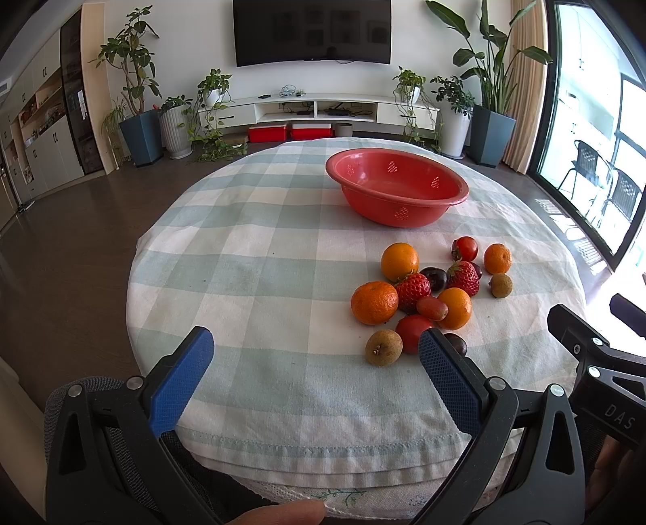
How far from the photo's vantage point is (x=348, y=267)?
0.898ft

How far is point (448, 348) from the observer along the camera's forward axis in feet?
0.271

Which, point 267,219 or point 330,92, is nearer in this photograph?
point 267,219

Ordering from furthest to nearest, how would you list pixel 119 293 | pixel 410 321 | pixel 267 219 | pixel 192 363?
pixel 119 293, pixel 267 219, pixel 410 321, pixel 192 363

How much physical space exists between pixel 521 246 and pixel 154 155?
275.4cm

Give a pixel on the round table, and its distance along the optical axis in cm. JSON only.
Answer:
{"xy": [259, 250], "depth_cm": 29.7}

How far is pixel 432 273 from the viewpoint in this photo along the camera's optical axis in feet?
0.755

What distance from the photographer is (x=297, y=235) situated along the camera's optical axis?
31.8 cm

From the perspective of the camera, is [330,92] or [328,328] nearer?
[328,328]

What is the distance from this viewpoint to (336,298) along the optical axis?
24.3 cm

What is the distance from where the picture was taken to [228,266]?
278mm

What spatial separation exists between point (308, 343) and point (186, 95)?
8.539 ft

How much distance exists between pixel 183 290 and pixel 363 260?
207 mm

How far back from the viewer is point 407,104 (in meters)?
1.620

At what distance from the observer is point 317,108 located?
75.20 inches

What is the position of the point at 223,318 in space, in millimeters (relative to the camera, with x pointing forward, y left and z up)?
(226, 88, -58)

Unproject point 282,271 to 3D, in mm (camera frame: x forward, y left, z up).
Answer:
(271, 36, -14)

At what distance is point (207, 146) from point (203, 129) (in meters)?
0.173
